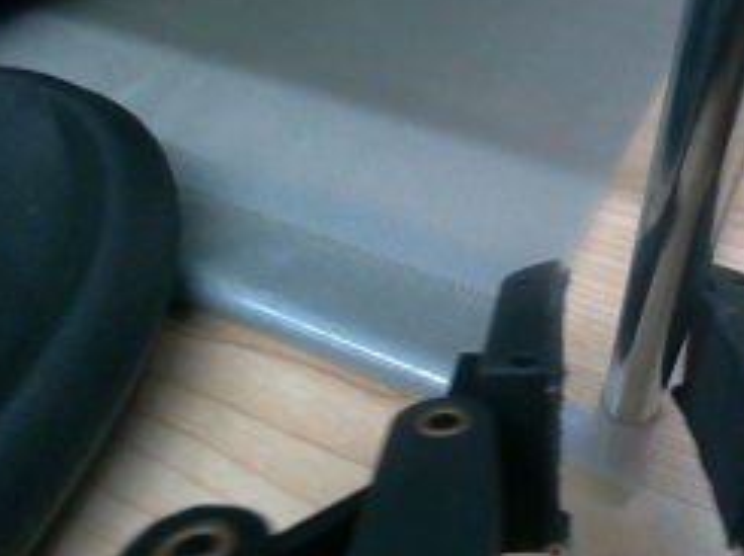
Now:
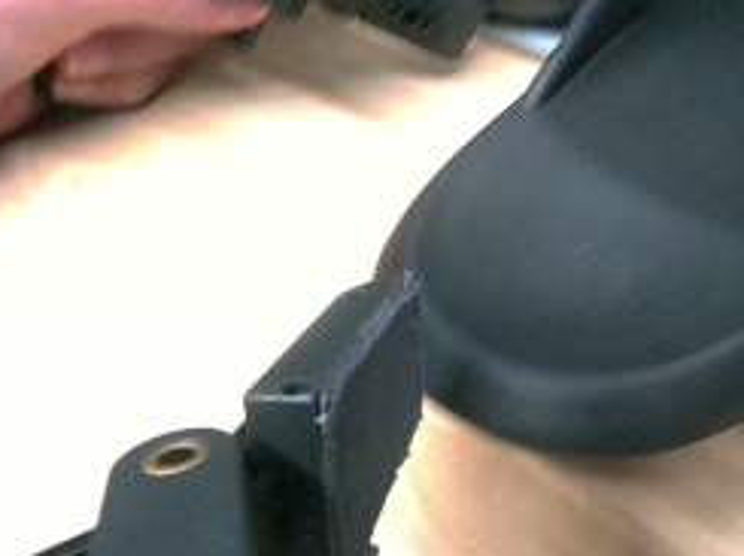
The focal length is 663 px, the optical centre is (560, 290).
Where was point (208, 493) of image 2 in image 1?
on the gripper
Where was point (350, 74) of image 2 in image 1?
out of view
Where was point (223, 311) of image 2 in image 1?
out of view
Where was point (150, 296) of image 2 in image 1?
out of view
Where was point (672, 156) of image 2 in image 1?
out of view
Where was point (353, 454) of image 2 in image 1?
on the gripper
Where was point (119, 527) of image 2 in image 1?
on the gripper
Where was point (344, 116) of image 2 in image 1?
out of view
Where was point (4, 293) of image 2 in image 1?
out of view
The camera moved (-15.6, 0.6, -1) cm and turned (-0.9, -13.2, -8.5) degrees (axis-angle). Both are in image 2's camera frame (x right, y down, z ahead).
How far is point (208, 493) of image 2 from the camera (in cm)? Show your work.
Same point in image 1: it moves with the camera, so can't triangulate
Depth ≈ 5.8 cm
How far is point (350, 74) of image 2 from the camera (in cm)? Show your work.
Same point in image 1: out of view, so can't triangulate
Depth ≈ 24.1 cm
